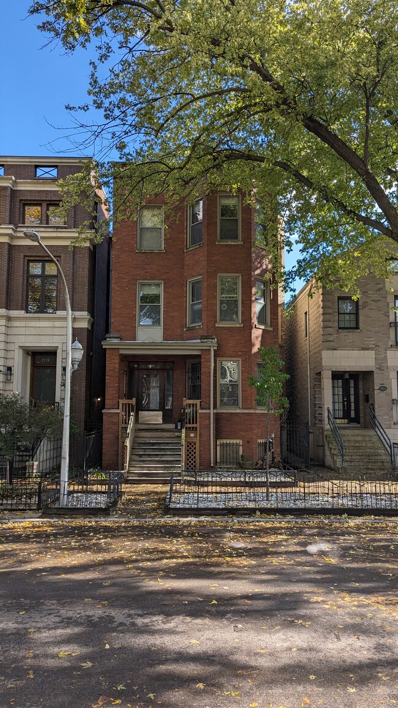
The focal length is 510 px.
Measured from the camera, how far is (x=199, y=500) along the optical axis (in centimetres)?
1361

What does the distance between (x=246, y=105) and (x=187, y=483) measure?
11.3 meters

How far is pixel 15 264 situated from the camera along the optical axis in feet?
71.7

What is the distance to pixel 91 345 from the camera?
2255 cm

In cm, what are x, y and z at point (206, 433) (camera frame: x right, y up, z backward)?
(27, -305, -1950)

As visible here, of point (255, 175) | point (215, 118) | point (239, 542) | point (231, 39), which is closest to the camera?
point (239, 542)

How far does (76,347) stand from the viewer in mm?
13719

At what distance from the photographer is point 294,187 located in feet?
57.0

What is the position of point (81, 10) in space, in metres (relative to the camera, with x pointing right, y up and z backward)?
(-2.27, 6.61, -9.78)

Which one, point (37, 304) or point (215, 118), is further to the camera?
point (37, 304)

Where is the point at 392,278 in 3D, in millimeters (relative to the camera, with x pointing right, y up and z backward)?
(8627, 3366, -22594)

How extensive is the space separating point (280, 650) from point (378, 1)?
537 inches

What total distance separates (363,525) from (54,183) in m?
18.0

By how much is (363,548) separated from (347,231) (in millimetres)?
12558

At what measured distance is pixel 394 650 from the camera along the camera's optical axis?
5168 millimetres

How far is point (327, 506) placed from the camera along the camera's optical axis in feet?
42.7

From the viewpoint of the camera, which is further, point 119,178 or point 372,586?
point 119,178

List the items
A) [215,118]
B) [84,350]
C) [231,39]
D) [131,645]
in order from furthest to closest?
[84,350]
[215,118]
[231,39]
[131,645]

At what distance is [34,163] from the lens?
871 inches

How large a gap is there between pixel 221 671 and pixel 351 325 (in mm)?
19810

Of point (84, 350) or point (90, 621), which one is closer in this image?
point (90, 621)

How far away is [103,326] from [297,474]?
12.3 metres

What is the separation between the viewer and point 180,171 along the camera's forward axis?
1616cm
